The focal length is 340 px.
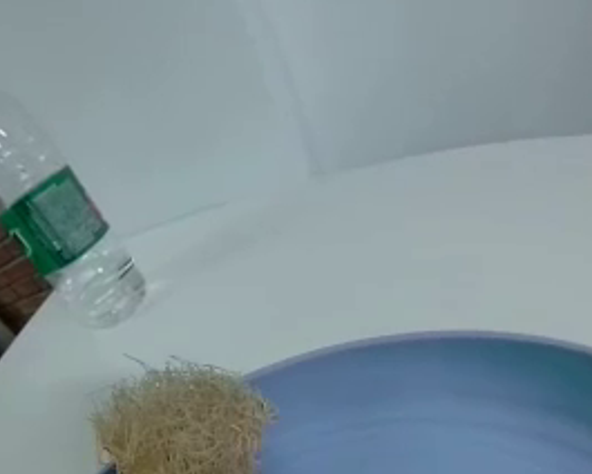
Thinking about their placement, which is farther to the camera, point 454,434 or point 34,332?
point 34,332

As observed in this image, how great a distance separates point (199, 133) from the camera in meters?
0.33

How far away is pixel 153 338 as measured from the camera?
199mm

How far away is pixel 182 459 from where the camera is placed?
71mm

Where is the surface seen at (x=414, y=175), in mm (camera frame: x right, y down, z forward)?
(90, -48, 276)

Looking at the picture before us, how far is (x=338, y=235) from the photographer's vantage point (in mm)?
234

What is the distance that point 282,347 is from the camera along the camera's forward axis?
0.527ft

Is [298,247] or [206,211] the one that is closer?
[298,247]

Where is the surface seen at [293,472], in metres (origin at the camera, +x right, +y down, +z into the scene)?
(0.003, 0.077, 0.096)

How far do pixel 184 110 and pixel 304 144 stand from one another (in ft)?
0.38

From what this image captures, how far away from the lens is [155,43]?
288mm

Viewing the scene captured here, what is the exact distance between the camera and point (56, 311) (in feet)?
0.95

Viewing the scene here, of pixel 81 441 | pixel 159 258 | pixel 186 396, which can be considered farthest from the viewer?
pixel 159 258

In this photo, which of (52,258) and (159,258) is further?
(159,258)

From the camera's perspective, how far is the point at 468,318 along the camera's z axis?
0.15m

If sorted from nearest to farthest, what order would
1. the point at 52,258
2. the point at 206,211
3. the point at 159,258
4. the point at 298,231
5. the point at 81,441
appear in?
the point at 81,441
the point at 52,258
the point at 298,231
the point at 159,258
the point at 206,211

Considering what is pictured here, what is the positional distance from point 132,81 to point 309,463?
34.7cm

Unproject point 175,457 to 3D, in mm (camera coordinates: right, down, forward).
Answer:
(-29, 56, 70)

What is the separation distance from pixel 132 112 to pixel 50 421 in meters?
0.30

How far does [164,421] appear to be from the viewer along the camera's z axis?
0.249 ft

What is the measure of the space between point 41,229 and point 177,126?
0.18m

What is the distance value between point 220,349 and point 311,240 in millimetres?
103

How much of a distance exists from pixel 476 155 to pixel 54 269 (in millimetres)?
326
